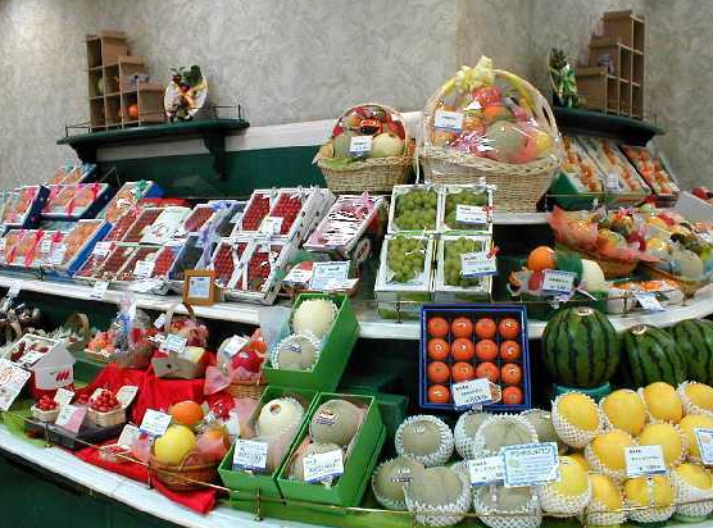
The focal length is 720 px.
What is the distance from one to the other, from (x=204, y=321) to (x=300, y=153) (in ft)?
4.53

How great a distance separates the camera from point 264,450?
7.30 ft

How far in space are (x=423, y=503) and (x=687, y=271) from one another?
1.89m

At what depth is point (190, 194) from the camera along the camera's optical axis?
506 centimetres

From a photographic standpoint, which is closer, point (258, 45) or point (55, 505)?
point (55, 505)

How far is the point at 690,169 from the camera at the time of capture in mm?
6636

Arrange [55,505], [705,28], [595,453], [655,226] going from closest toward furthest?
1. [595,453]
2. [55,505]
3. [655,226]
4. [705,28]

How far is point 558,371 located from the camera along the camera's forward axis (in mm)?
2484

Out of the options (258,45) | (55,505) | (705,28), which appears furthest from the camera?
(705,28)

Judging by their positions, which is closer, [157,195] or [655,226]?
[655,226]

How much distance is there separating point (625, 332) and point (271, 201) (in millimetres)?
1833

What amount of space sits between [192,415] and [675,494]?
161 centimetres

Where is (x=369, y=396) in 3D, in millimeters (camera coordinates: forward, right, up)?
(2388, 44, -438)

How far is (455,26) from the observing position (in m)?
3.81

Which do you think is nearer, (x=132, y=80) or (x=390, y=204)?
(x=390, y=204)

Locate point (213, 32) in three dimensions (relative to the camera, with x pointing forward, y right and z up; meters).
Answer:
(4.91, -0.97, 1.57)

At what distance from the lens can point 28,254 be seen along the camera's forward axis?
15.5ft

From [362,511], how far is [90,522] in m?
1.24

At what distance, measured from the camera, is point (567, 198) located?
11.1ft

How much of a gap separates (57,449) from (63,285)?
5.04ft

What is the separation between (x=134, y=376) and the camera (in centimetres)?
309

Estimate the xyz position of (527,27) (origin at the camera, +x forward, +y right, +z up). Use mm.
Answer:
(4490, 1066, 1474)

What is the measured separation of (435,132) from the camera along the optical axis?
323 cm
